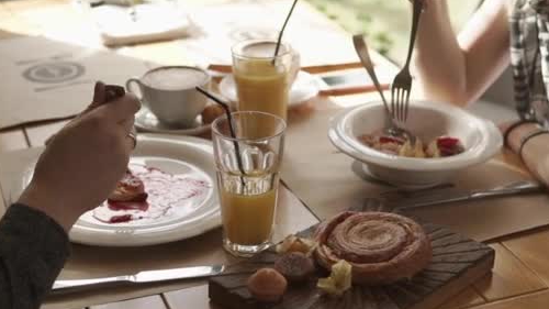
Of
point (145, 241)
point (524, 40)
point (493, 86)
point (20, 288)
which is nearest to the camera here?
point (20, 288)

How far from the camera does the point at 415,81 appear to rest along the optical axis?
1.63 metres

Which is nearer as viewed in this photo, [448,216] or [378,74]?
[448,216]

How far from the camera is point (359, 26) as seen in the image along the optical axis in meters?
3.71

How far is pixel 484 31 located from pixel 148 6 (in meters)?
0.78

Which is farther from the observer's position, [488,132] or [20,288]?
[488,132]

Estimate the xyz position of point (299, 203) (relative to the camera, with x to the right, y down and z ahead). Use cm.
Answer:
(3, 7, 116)

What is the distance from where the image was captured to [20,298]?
0.82 m

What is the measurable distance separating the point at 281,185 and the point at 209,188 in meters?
0.11

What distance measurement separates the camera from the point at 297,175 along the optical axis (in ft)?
4.07

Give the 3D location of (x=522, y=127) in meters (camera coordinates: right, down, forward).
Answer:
(0.40, -0.04, 1.36)

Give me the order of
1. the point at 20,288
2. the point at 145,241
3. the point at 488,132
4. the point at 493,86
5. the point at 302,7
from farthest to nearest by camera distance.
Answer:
the point at 493,86 → the point at 302,7 → the point at 488,132 → the point at 145,241 → the point at 20,288

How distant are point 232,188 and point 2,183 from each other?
0.37 m

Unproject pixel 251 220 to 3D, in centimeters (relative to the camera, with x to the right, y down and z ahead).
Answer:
(-3, 8, 103)

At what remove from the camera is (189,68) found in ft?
4.61

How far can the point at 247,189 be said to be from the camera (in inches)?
40.8

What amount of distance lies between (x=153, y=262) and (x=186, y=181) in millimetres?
209

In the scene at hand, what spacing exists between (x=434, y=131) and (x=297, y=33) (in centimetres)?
60

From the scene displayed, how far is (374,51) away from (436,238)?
789 millimetres

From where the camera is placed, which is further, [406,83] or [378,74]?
[378,74]

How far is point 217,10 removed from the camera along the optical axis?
2001 millimetres

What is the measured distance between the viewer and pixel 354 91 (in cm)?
156

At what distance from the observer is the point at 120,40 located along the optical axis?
1.77 metres
